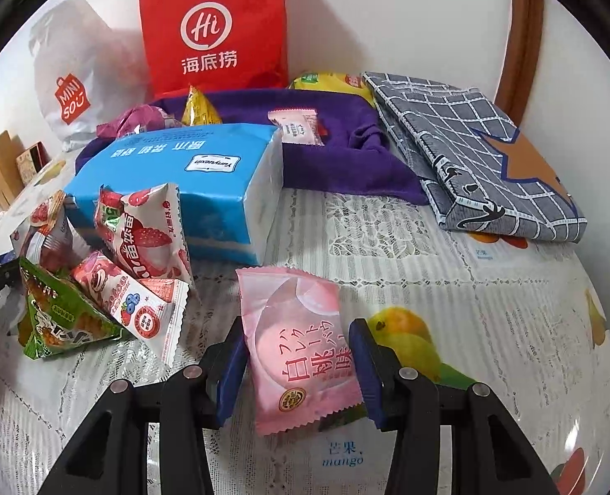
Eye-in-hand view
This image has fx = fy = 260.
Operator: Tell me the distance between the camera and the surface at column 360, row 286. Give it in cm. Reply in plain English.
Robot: The estimated depth of the surface at column 360, row 286 from the camera is 14.2 cm.
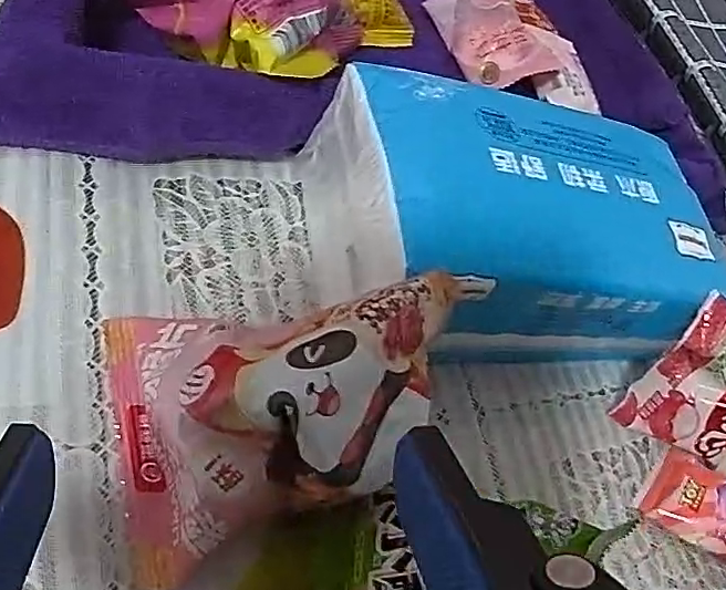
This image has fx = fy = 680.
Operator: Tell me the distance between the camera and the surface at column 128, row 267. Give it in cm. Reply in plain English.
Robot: The estimated depth of the surface at column 128, row 267 from the camera is 20.6 cm.
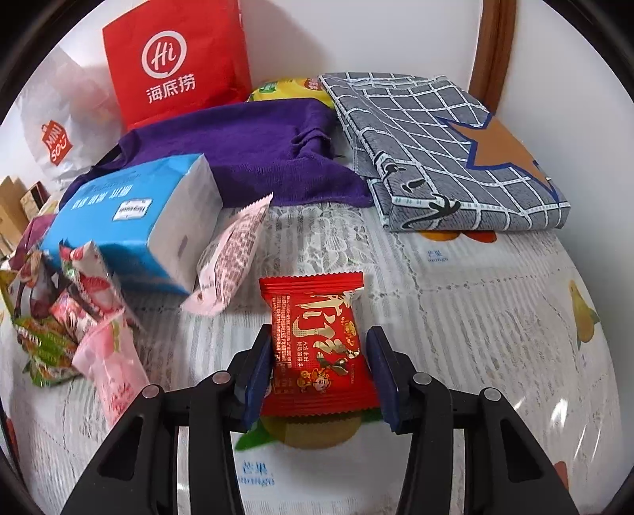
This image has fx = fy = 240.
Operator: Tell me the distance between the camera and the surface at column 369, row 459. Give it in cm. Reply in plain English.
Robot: The estimated depth of the surface at column 369, row 459 from the camera is 8.4 cm.
